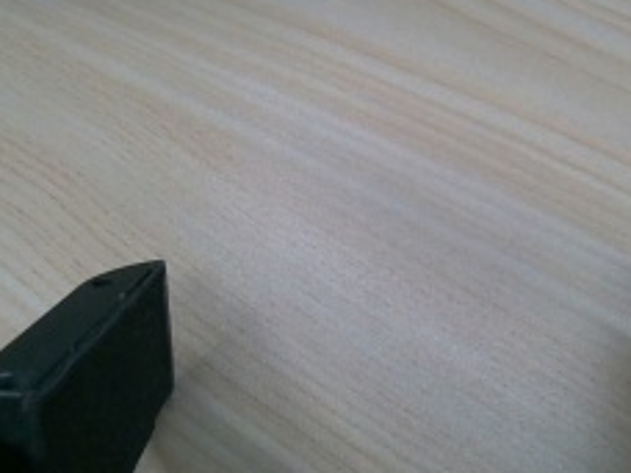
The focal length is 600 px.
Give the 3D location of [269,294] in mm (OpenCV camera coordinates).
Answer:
(-9, 11, 119)

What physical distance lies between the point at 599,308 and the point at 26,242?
0.379ft

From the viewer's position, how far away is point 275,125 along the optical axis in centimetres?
13.9

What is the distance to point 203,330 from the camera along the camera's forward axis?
11.8cm

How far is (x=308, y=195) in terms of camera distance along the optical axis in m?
0.13

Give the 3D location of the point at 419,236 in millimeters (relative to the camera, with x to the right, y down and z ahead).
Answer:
(21, 0, 122)

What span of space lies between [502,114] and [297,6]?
0.06 meters

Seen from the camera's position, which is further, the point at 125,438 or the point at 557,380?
the point at 557,380

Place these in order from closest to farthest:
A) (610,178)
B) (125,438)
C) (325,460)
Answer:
(125,438), (325,460), (610,178)

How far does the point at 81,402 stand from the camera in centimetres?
6.8

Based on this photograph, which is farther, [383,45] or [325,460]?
[383,45]

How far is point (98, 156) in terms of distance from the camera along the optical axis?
13.7cm

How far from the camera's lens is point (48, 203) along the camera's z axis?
13.1cm

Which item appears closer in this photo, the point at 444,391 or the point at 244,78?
the point at 444,391

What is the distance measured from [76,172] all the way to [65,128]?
0.50 inches

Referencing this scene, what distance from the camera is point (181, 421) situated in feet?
0.36

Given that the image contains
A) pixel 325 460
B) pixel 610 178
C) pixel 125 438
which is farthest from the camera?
pixel 610 178

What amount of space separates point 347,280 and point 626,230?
0.06 metres

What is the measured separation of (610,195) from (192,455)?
0.10 m

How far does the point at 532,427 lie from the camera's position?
104 mm

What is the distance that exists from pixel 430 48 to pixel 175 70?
0.06 metres

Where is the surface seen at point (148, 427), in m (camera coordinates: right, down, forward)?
(-0.024, 0.028, 0.088)

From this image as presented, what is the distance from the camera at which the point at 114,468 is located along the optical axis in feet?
0.25
